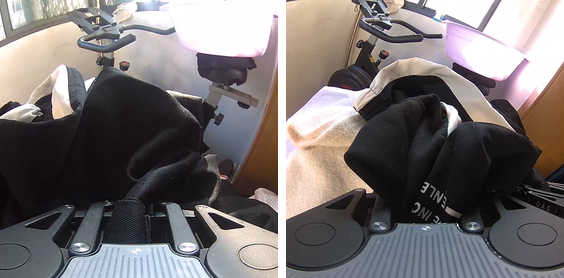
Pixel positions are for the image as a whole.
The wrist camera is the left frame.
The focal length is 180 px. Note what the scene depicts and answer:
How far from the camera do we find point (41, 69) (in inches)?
37.03

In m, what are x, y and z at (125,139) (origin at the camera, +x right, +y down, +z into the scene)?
(-0.010, 0.001, 0.137)

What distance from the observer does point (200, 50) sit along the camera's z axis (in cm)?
50.9

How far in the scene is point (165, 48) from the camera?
0.961 meters

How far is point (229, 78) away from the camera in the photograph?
0.517 metres

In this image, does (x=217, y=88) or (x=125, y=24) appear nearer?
(x=217, y=88)

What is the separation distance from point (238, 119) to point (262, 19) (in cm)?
53.4

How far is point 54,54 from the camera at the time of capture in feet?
3.159

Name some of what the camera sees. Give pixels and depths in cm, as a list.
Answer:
- pink basin (223, 30): 40.7 cm
- exercise bike (106, 37): 73.4 cm

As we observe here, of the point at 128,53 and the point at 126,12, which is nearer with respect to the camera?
the point at 126,12

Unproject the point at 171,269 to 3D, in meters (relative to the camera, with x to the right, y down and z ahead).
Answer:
(0.010, 0.039, 0.044)

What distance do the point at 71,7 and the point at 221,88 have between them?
1188 millimetres

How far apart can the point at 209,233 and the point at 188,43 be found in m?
0.604

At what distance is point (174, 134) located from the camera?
0.420ft

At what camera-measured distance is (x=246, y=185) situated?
1.358ft

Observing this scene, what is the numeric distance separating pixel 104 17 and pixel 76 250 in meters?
1.002

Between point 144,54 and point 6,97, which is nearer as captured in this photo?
point 6,97

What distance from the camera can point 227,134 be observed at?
88.0cm
